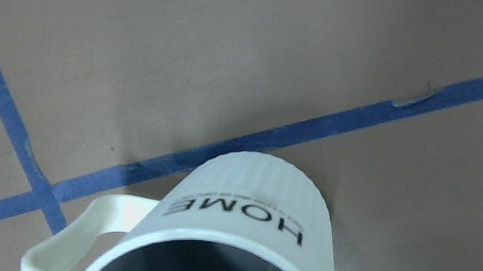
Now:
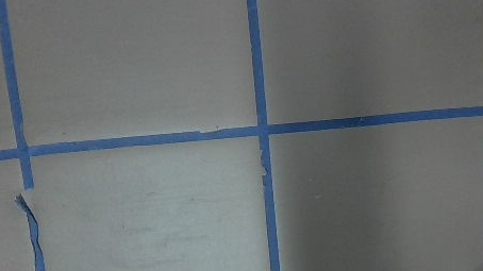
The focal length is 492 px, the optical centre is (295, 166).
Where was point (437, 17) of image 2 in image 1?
out of view
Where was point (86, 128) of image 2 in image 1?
[155, 127]
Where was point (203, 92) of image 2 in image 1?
[393, 9]
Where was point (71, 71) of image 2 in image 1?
[100, 12]
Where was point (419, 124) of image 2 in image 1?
out of view
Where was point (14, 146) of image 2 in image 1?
[28, 183]
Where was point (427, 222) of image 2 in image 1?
out of view
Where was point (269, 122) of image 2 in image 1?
out of view
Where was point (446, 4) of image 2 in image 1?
out of view
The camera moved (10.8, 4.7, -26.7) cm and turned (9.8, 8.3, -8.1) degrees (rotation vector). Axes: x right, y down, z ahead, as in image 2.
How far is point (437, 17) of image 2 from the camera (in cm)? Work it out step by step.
Match in image 1: out of view, so can't triangulate
Depth by eye ≈ 49.6 cm
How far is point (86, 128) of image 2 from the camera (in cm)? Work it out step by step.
Match in image 1: (155, 127)
Lens distortion: small
Corrected for the turn = (155, 127) rotated by (-9.8, -8.3, 8.1) degrees = (76, 186)
Parallax in y = 186 - 128 = 58 px
Pixels from centre = 186 - 166 = 20 px
Depth = (focal length · move down - pixels from centre · move ahead) / parallax = (492 · 4.7 - 20 · (-26.7)) / 58 = (2312.4 - (-534)) / 58 = 2846.4 / 58 = 49.1 cm
